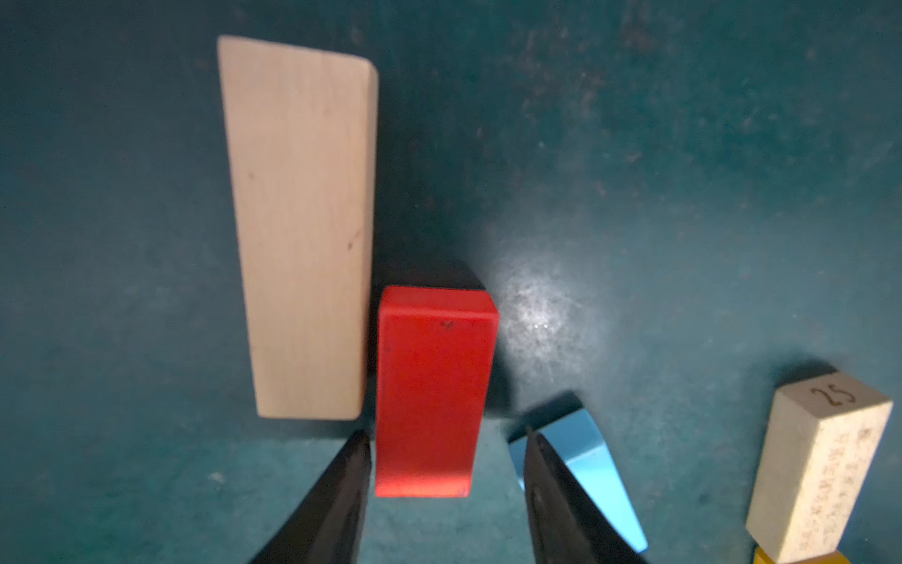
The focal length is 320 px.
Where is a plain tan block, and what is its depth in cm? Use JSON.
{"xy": [299, 97], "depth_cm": 5.4}
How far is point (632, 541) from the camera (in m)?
0.100
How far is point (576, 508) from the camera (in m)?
0.065
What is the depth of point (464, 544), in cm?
11.8
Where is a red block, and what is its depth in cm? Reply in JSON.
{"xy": [437, 325], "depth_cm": 6.7}
